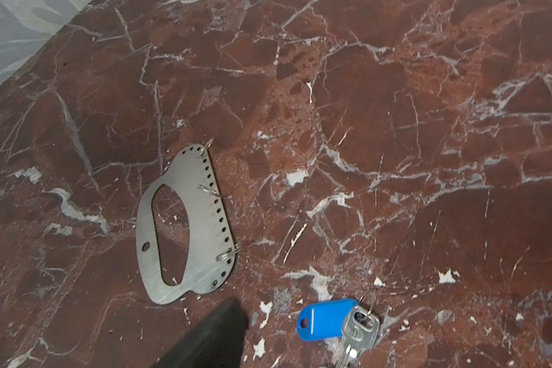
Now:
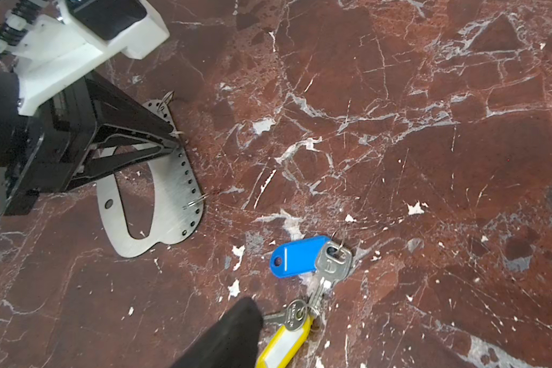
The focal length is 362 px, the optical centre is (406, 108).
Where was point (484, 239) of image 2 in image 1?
[519, 317]
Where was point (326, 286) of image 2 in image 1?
[352, 354]
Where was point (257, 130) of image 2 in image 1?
[290, 182]
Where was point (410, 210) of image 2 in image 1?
[441, 279]
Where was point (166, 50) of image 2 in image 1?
[209, 96]
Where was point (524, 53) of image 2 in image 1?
out of view
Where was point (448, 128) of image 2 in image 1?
[482, 192]
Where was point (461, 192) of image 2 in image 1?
[495, 262]
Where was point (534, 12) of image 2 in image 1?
out of view
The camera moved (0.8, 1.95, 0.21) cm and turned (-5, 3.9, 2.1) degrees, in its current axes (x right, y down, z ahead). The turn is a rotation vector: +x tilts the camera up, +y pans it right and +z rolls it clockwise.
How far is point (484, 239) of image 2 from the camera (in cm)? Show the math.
Match in image 1: (519, 317)
Lens distortion: small, but non-square pixels can throw off triangulation
Depth ≈ 24.5 cm
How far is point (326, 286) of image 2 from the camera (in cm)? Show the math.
Match in image 1: (352, 354)
Lens distortion: small, but non-square pixels can throw off triangulation
Depth ≈ 24.9 cm
